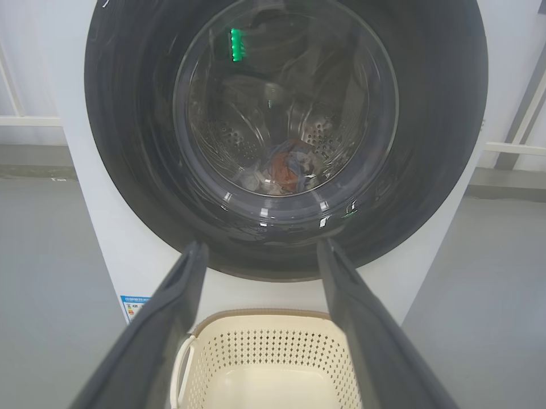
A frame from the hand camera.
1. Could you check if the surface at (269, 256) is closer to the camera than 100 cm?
Yes.
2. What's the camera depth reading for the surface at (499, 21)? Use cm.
31.1 cm.
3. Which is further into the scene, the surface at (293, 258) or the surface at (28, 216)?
The surface at (28, 216).
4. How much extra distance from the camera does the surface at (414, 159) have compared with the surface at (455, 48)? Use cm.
7.0 cm.
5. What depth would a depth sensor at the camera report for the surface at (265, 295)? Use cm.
52.1 cm.
